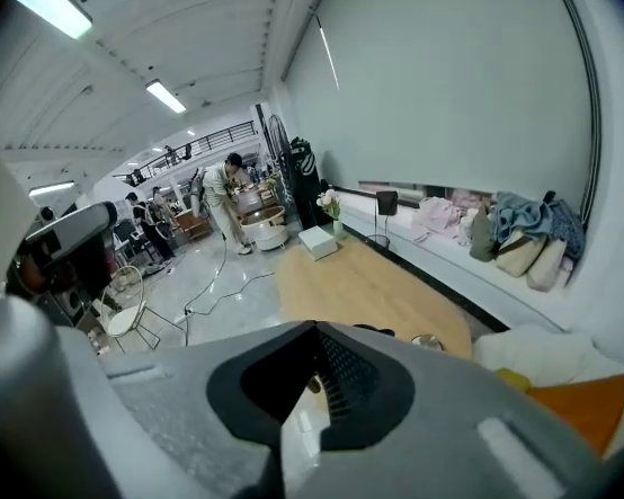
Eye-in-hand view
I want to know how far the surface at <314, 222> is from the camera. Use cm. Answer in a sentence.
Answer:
From where the picture was taken, the surface at <314, 222> is about 231.1 cm away.
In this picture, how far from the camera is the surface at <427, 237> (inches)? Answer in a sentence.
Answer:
In this image, the depth of the surface at <427, 237> is roughly 36.4 in.
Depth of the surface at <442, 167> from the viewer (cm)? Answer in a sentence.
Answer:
From the lens, the surface at <442, 167> is about 83.0 cm away.
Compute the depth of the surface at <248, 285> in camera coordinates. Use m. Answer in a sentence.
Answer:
The distance from the camera to the surface at <248, 285> is 1.701 m.
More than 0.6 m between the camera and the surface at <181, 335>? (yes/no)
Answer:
yes
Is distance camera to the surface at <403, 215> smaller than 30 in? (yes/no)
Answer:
no
